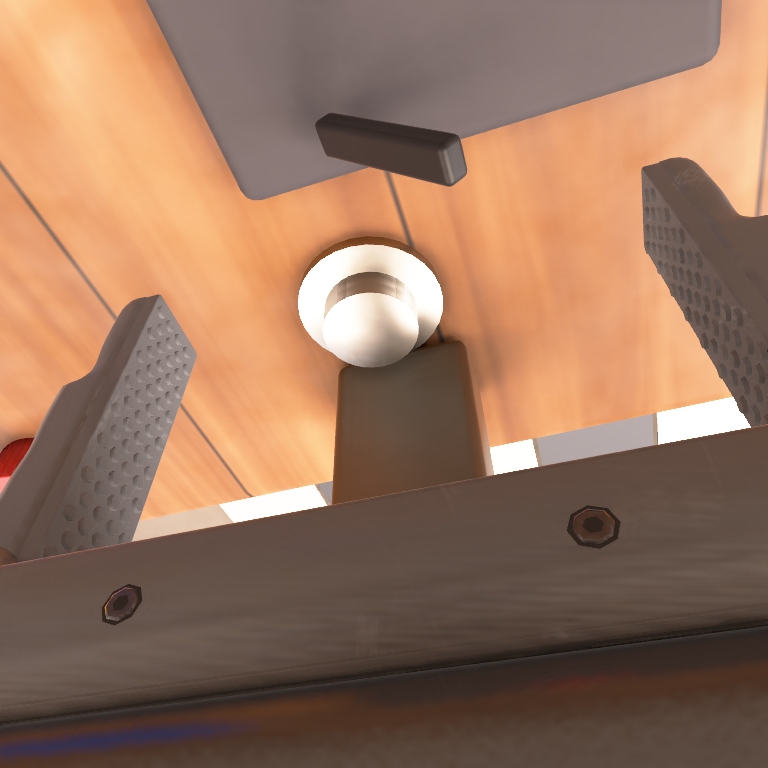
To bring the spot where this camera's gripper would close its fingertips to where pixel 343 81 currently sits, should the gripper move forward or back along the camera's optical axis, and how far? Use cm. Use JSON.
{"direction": "forward", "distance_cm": 4.8}

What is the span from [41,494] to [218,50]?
0.473 feet

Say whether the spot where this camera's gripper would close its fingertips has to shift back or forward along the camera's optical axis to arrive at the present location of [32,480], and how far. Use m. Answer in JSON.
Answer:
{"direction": "back", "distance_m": 0.039}

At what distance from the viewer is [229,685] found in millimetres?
61

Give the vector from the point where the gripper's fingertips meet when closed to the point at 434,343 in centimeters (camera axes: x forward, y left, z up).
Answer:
(14.0, -2.0, -0.8)

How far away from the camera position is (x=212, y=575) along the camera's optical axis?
0.231 feet

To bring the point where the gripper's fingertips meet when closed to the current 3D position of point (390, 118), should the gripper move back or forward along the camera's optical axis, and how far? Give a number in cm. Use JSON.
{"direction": "forward", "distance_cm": 5.6}

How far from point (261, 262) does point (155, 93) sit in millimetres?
71

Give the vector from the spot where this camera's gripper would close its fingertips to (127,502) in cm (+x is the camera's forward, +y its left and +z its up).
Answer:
(-2.6, 5.2, -4.9)

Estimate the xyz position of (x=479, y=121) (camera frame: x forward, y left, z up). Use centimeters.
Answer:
(20.9, -3.1, 8.4)

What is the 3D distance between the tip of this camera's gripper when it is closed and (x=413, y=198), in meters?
0.10

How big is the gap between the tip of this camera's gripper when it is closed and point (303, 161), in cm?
8.6

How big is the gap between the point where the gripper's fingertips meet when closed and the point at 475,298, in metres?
0.13

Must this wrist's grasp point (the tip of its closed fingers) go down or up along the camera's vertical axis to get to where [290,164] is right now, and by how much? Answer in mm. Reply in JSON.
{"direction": "up", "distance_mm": 47}

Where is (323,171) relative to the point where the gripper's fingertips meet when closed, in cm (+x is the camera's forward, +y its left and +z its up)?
(6.8, 2.3, 4.5)

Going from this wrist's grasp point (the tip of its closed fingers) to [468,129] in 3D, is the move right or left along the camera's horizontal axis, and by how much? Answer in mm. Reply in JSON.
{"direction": "right", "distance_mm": 25}

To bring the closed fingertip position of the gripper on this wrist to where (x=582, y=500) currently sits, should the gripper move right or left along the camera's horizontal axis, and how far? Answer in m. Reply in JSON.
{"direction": "right", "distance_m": 0.017}

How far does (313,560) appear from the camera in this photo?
0.07 meters

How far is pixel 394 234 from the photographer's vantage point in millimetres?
254

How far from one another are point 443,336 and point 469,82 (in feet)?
0.37
